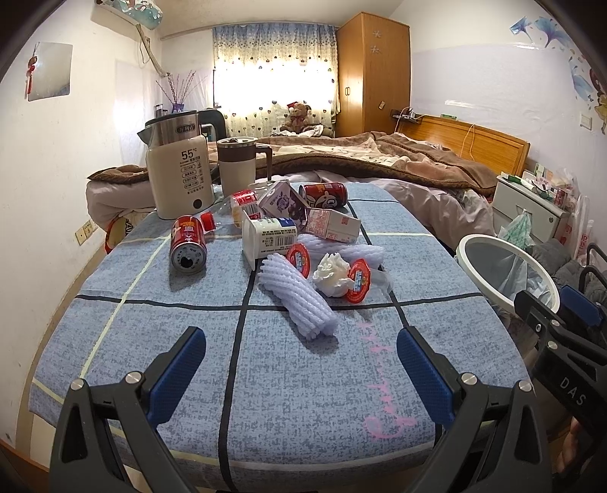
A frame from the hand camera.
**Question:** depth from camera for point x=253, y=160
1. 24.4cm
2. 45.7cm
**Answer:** 2

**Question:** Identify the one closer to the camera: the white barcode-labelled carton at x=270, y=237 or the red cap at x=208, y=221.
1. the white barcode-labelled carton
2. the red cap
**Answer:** 1

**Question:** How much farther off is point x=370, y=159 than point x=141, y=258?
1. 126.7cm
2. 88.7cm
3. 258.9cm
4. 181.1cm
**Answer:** 2

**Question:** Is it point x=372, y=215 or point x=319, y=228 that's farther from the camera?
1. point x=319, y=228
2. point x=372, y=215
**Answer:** 2

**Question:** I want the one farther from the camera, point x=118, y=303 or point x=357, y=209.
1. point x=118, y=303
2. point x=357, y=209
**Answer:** 2

